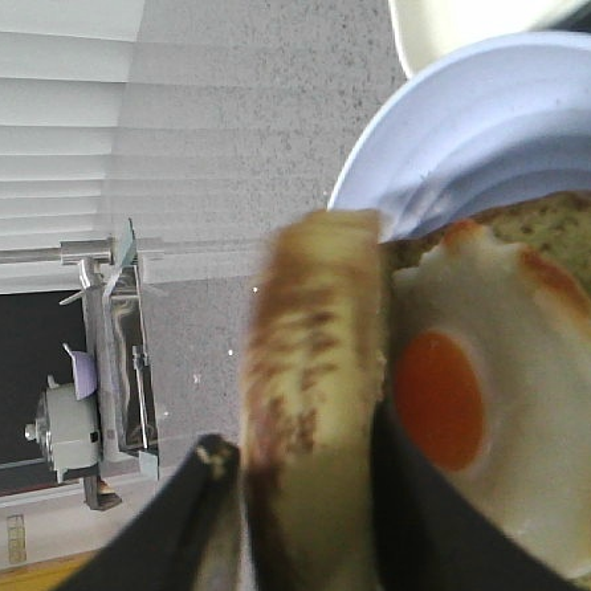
how far to strafe and how far to raise or lower to aim at the bread
Answer:
Adjust 1 millimeter right and 21 millimeters up.
How far must the arm move sideways so the gripper is aligned with the egg?
Answer:
Looks like 47 millimeters right.
By how much should the gripper move forward to bring its tips level with the egg?
Answer:
Around 39 millimeters forward.
